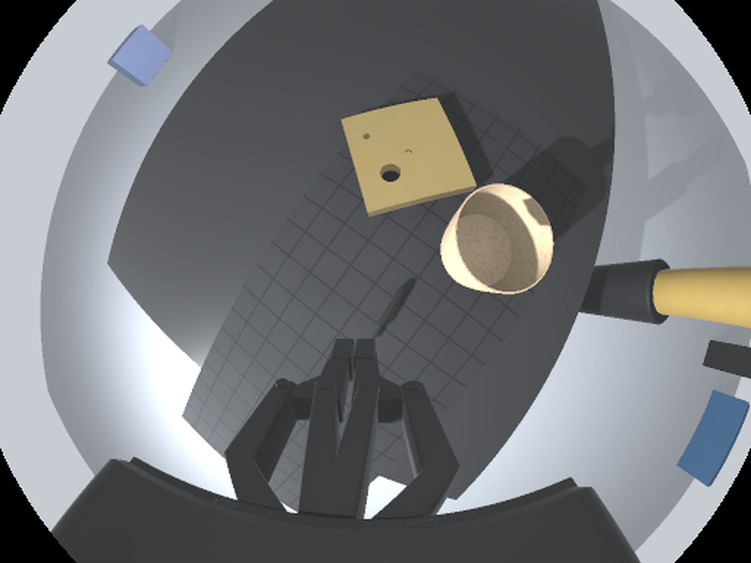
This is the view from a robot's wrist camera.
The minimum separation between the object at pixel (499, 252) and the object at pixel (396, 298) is 4.1 cm.
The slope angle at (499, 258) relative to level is 0 degrees.
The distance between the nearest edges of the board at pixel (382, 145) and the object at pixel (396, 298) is 7.2 cm.
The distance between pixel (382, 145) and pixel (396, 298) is 15.0 cm.
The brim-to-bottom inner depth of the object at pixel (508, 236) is 7.1 cm.
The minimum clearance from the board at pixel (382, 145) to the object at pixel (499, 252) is 2.2 cm.
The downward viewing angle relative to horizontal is 85 degrees.
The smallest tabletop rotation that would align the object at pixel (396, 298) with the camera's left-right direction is 59 degrees.
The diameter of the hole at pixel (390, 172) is 2.0 cm.
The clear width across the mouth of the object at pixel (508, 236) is 7.6 cm.
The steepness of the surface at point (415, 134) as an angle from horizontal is 0 degrees.
